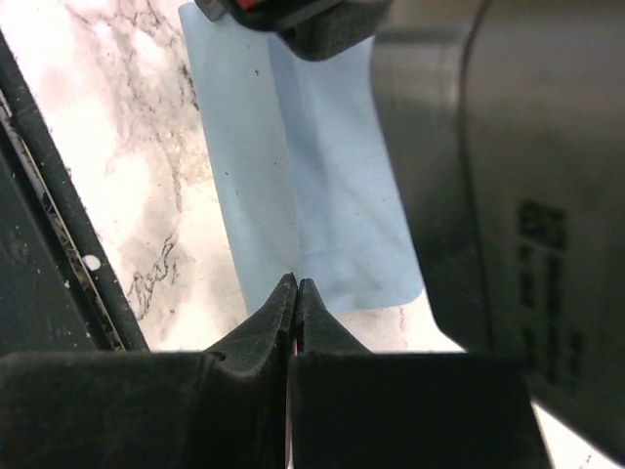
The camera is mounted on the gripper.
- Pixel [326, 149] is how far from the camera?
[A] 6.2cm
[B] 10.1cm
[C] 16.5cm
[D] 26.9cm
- [C] 16.5cm
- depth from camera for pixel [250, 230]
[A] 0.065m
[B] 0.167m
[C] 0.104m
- [B] 0.167m
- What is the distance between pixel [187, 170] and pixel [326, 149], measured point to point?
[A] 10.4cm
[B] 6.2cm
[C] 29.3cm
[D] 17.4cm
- [B] 6.2cm
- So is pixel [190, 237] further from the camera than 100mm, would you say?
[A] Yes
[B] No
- [A] Yes
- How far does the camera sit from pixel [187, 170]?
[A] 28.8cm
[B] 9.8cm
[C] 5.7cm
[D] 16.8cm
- [D] 16.8cm
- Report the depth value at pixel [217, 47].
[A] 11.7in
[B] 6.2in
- [B] 6.2in
